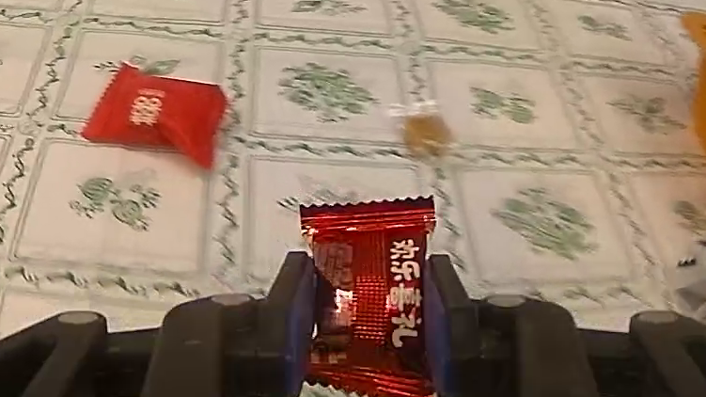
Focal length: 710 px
Turning the camera which way, left or right, would succeed in moving the red packet seen at (155, 114) toward the centre of the frame?
left
Putting the dark red candy seen at (370, 290) and the red packet seen at (155, 114) in a lunchbox without changing their sideways order in the image, on which side does the red packet seen at (155, 114) end up: right or left?
left
Is it correct to say that the dark red candy seen at (370, 290) sits nearer to the camera than the red packet seen at (155, 114)?
yes
Which direction should the dark red candy seen at (370, 290) be pushed, away from the camera or toward the camera, so it ends up the same distance from the lens as the red packet seen at (155, 114)?
away from the camera
